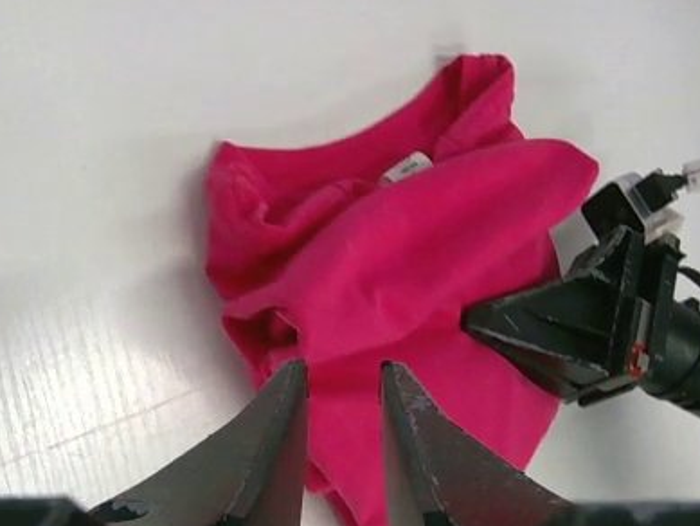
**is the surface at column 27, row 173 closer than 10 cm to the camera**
No.

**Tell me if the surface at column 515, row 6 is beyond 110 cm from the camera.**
No.

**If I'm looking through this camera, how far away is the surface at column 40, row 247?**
~25.9 cm.

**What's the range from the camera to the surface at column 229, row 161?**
~31.1 cm.

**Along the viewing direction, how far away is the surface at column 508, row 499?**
~7.6 cm.

